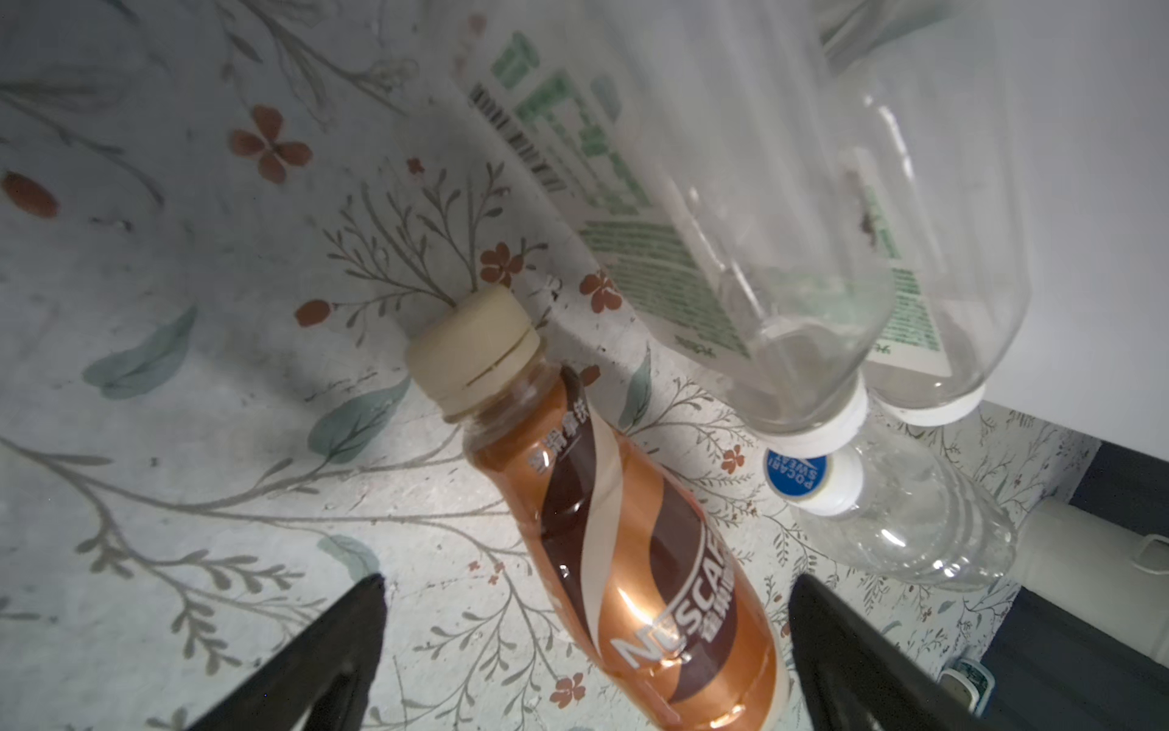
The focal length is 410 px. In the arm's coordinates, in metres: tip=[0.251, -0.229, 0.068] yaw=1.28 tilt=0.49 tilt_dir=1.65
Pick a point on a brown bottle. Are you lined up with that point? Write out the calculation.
Brown bottle: pixel (623, 544)
Spot straight below the gripper: (557, 561)
Gap right in the image ≈ 0.017 m
Gap up in the image ≈ 0.003 m
Image right, in the arm's axes = (cos(yaw), sin(yaw)) = (cos(1.28), sin(1.28)) = (0.287, 0.958)
Image up, in the arm's axes = (-sin(yaw), cos(yaw)) = (-0.958, 0.287)
Move = gap right × image right + gap up × image up = 0.017 × (0.287, 0.958) + 0.003 × (-0.958, 0.287) = (0.002, 0.017) m
Goal = tip + move = (0.251, -0.229) + (0.002, 0.017) = (0.253, -0.212) m
Distance to move = √(0.002² + 0.017²) = 0.017 m
Lined up (within 0.02 m)? 0.017 < 0.02, so yes
